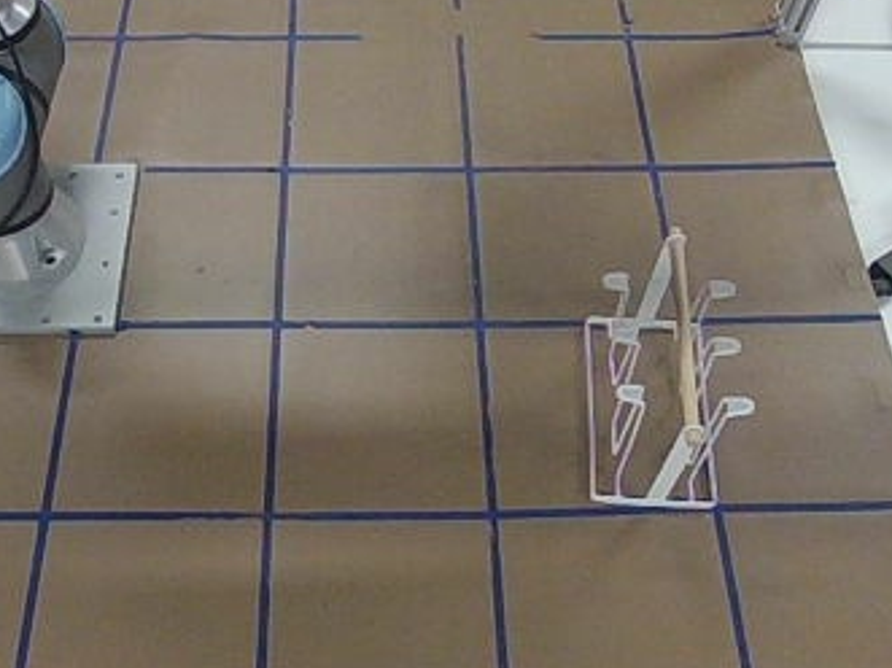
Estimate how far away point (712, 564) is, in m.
1.031
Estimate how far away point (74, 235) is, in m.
1.200
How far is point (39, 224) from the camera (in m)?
1.144
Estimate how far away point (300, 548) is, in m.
1.043
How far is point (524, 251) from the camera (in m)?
1.228
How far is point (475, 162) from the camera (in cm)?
130.2
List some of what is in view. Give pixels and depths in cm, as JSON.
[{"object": "white cup rack", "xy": [656, 421], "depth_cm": 110.7}]
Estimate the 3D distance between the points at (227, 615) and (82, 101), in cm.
75.4
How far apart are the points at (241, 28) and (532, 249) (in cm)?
55.2
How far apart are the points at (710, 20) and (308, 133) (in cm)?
61.2
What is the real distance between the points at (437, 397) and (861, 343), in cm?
50.0
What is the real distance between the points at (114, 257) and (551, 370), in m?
0.544
